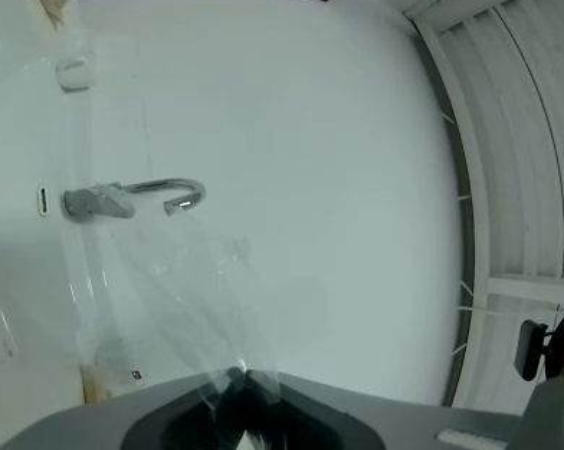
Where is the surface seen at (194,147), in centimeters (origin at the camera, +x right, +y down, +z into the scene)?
(-19.8, -18.9, 48.4)

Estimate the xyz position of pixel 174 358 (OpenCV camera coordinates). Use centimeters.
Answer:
(-24.0, 30.3, 39.5)

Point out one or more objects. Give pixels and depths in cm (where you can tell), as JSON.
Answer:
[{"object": "tap", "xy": [107, 203], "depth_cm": 28.4}, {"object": "plastic bag", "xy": [166, 289]}]

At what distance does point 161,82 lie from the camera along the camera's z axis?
1.493ft

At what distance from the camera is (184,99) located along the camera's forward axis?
1.580ft

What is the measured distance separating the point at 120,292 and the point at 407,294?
1.044 metres

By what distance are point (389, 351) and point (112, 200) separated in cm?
104.8

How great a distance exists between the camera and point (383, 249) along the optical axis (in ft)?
2.618

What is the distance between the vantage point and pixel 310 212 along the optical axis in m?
0.632

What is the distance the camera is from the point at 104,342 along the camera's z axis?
12.26 inches

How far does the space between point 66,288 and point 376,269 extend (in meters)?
0.878

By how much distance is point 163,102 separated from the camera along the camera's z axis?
1.488 feet

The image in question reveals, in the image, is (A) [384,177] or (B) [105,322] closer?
(B) [105,322]

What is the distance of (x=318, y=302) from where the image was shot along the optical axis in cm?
61.6

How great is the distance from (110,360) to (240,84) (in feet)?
2.449

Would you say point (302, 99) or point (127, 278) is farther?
point (302, 99)

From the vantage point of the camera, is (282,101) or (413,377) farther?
(413,377)

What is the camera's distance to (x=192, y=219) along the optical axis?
18.22 inches
